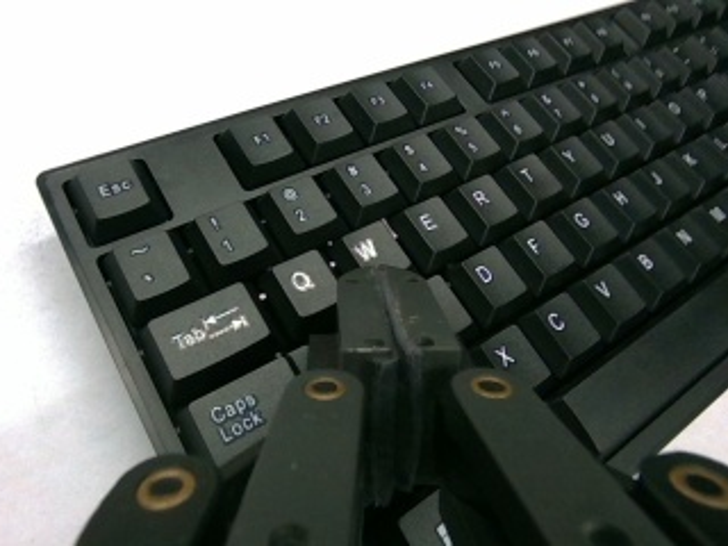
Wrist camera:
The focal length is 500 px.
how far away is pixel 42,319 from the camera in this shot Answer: 4.4 inches
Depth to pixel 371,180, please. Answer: 5.0 inches
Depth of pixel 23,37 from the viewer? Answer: 6.0 inches
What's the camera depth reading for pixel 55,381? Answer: 4.2 inches
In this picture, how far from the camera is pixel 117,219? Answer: 4.2 inches
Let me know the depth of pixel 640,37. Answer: 7.8 inches
